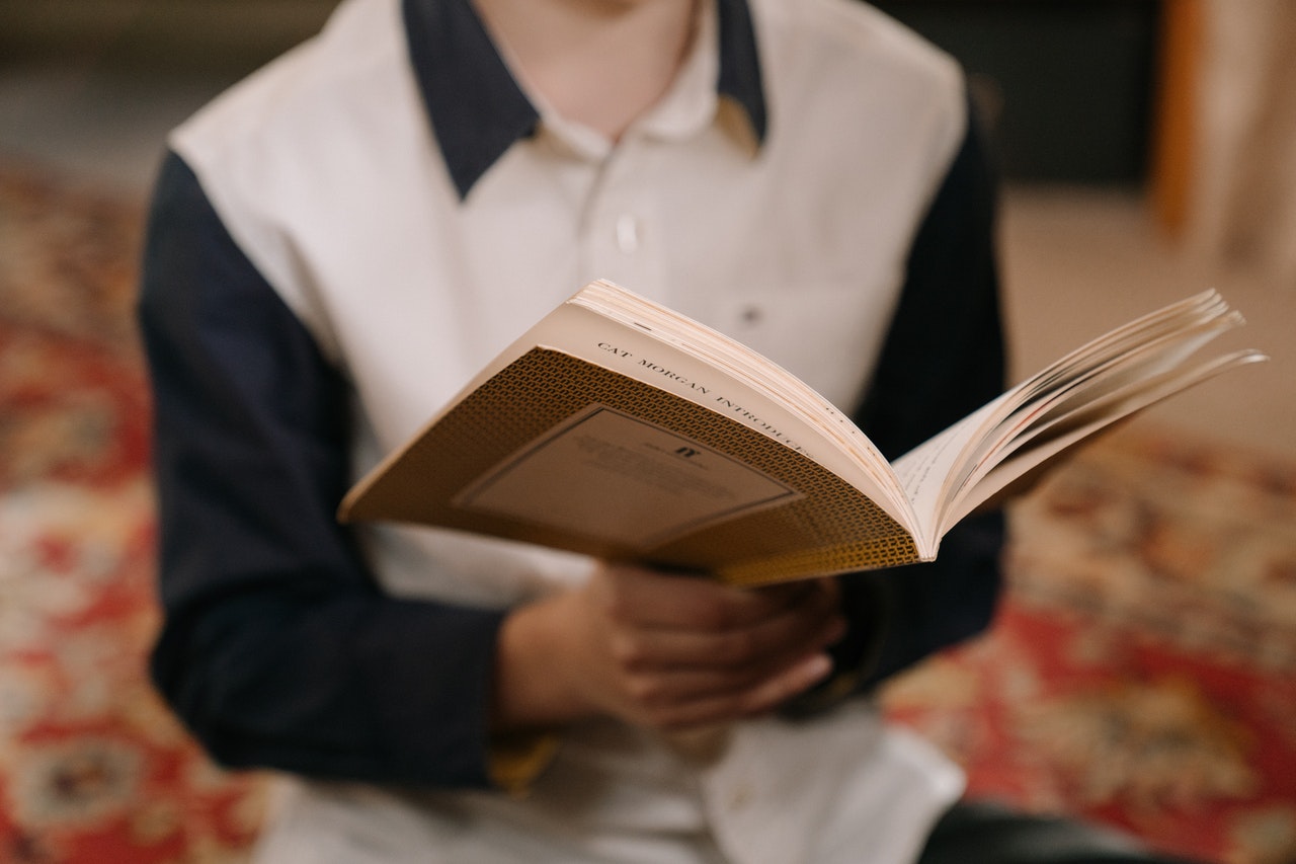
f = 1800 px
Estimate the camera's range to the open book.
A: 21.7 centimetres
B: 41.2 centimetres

B: 41.2 centimetres

